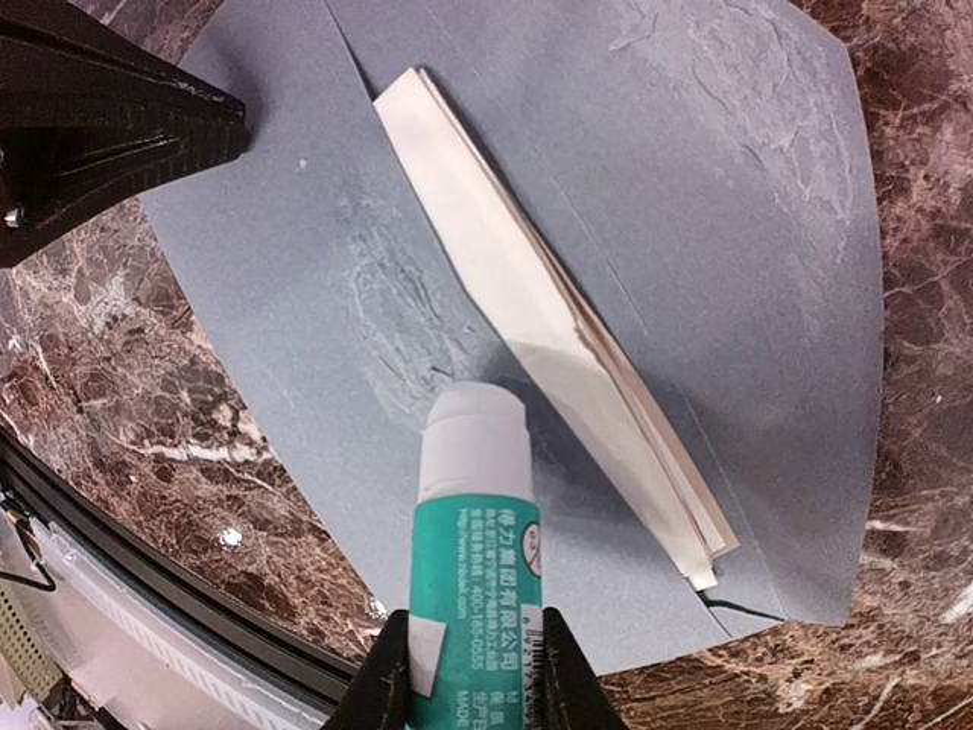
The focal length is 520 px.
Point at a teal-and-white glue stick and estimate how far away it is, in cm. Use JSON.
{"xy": [475, 612], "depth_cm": 7.3}
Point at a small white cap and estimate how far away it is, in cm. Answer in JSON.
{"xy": [475, 440], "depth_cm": 9.1}
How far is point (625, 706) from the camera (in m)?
0.136
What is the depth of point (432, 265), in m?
0.111
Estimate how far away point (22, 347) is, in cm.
22.1
